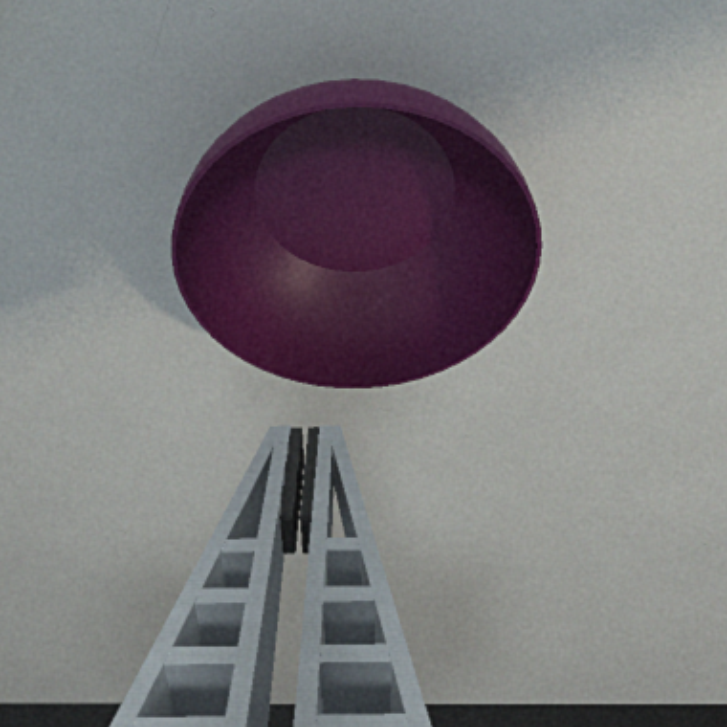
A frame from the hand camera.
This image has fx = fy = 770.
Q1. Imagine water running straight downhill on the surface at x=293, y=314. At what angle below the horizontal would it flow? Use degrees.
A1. 56°

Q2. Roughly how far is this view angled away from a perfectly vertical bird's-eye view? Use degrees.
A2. 48°

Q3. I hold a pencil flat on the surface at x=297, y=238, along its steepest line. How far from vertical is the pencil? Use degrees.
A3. 90°

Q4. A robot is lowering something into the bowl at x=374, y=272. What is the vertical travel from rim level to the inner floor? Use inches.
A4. 1.1 inches

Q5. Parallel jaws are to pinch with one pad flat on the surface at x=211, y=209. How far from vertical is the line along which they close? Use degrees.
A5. 53°

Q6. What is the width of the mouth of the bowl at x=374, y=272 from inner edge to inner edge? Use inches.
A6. 3.2 inches

